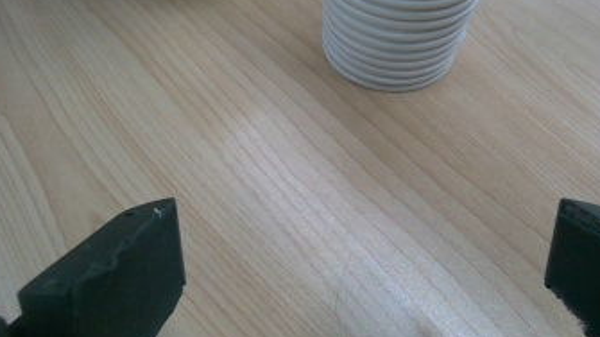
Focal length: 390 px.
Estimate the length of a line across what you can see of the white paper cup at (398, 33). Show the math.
Real size ≈ 6.7 cm
Edge pixels: (323, 33), (464, 33)
Apparent size = 464 - 323 = 141 px
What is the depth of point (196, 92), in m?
0.192
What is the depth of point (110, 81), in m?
0.194
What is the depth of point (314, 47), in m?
0.210
